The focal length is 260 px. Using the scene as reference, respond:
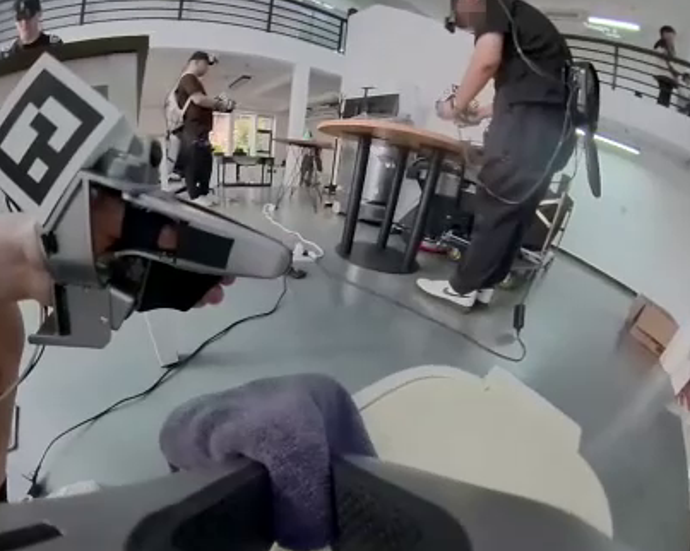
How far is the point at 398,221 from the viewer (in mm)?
2323

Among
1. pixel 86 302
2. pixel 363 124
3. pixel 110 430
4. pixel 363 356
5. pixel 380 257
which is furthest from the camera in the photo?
pixel 380 257

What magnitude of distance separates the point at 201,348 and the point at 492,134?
135.0 cm

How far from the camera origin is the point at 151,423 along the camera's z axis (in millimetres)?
411

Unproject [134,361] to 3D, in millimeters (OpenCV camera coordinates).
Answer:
(-594, 228, 555)

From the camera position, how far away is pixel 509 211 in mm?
1031

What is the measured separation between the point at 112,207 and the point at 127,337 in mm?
813

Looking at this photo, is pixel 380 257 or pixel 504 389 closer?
pixel 504 389

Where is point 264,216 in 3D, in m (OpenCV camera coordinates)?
(-0.754, -0.585, 2.421)

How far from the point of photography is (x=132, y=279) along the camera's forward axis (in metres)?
0.142

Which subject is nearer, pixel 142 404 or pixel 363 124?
pixel 142 404

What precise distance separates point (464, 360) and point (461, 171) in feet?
4.864

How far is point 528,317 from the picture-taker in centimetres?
137.7

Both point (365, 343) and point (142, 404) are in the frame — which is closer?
point (142, 404)

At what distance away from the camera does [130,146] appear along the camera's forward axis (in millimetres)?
122

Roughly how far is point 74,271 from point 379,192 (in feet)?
8.737

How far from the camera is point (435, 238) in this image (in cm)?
211.8

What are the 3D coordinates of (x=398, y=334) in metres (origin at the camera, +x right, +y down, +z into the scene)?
(0.202, 0.216, 0.959)

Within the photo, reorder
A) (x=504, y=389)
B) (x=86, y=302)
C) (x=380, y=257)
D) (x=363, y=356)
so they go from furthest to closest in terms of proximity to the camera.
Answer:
(x=380, y=257) > (x=363, y=356) > (x=504, y=389) > (x=86, y=302)

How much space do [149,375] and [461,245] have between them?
6.556ft

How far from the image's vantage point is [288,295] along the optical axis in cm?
107.4

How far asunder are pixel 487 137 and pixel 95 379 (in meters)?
1.629

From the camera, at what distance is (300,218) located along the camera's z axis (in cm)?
250.3
